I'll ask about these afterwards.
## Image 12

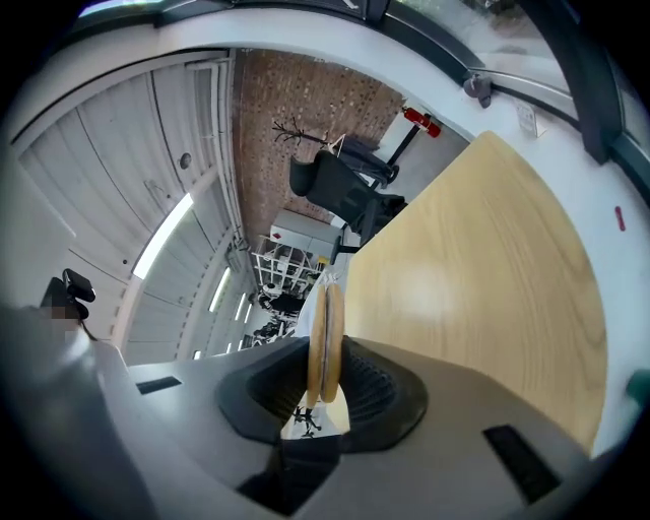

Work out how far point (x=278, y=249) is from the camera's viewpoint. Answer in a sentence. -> In camera coordinates, point (x=278, y=249) has a depth of 4.22 m.
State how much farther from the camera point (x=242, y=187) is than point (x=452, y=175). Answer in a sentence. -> Along the optical axis, point (x=242, y=187) is offset behind point (x=452, y=175) by 2.53 m.
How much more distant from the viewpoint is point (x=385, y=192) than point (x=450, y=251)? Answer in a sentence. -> Along the viewing axis, point (x=385, y=192) lies beyond point (x=450, y=251) by 1.87 m.
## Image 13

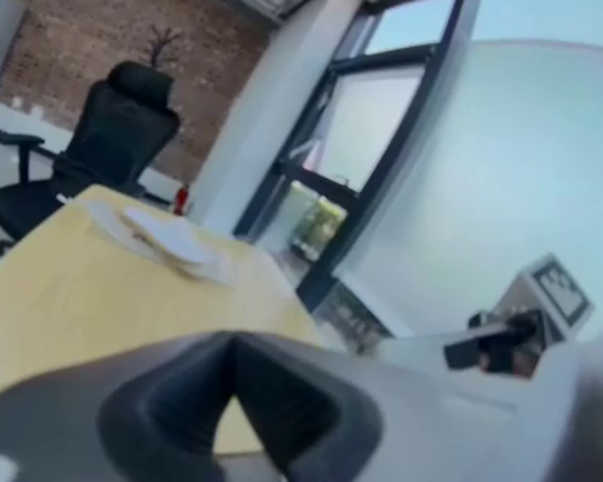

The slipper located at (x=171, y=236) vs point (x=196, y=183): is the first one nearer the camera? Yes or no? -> Yes.
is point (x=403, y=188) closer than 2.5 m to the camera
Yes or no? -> Yes.
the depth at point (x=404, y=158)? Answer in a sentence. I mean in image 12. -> Looking through the camera, point (x=404, y=158) is about 1.72 m away.
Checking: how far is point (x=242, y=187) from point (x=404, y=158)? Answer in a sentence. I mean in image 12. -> Point (x=242, y=187) and point (x=404, y=158) are 2.98 m apart.
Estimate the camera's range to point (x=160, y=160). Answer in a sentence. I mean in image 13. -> Looking through the camera, point (x=160, y=160) is about 2.15 m away.
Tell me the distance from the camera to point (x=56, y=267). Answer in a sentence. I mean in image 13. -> The distance from the camera to point (x=56, y=267) is 0.22 m.
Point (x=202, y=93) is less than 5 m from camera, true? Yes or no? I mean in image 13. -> Yes.
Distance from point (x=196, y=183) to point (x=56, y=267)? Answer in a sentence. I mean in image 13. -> Taking depth into account, point (x=56, y=267) and point (x=196, y=183) are 2.42 m apart.
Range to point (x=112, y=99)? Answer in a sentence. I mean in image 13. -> The scene depth at point (x=112, y=99) is 0.74 m.
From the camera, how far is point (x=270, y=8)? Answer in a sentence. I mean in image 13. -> The estimated depth of point (x=270, y=8) from the camera is 1.73 m.
